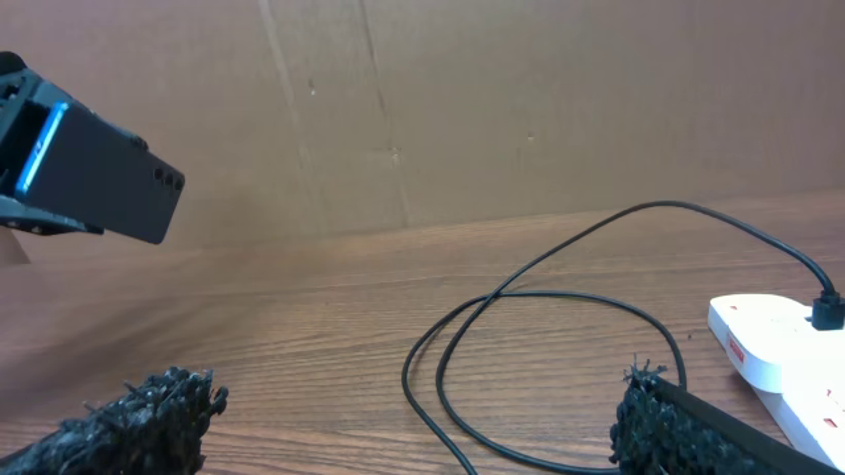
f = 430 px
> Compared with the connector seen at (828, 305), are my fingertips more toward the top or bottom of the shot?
bottom
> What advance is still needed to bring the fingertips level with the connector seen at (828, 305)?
approximately 14.0 centimetres
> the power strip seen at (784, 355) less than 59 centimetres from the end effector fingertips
yes
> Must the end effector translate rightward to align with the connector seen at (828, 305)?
yes
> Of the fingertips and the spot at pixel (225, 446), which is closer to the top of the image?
the fingertips
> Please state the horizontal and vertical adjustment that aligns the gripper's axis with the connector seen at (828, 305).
right 24.0 centimetres, down 7.0 centimetres
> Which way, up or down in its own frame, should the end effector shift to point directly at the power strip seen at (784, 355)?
down
